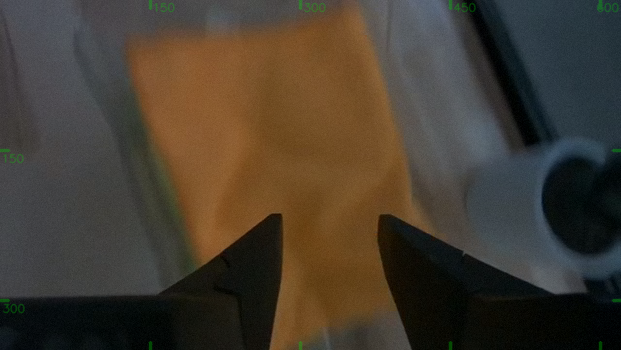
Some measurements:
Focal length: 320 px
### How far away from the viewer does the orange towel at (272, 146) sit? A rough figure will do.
The orange towel at (272, 146) sits about 21 cm away.

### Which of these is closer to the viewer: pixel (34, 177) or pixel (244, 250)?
Pixel (244, 250) is closer to the camera.

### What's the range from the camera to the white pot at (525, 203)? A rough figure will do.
Depth: 24 cm.

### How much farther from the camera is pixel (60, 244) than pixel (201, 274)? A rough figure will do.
15 cm.

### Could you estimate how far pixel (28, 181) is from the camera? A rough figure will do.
22 cm from the camera.

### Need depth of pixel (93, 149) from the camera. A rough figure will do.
The depth is 23 cm.

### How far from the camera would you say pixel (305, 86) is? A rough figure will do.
It's 21 cm away.

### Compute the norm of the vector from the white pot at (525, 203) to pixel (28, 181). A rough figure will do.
roughly 36 cm

